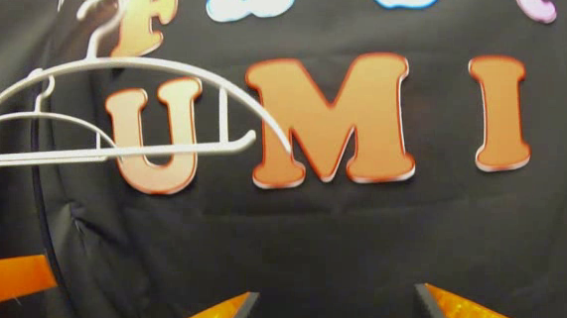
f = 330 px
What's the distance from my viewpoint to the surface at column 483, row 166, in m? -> Around 0.639 m.
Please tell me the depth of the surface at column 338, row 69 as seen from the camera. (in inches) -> Looks like 27.1 in.
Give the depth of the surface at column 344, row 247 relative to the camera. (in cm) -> I'd say 68.7 cm.
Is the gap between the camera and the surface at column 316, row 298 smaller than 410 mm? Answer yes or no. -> no
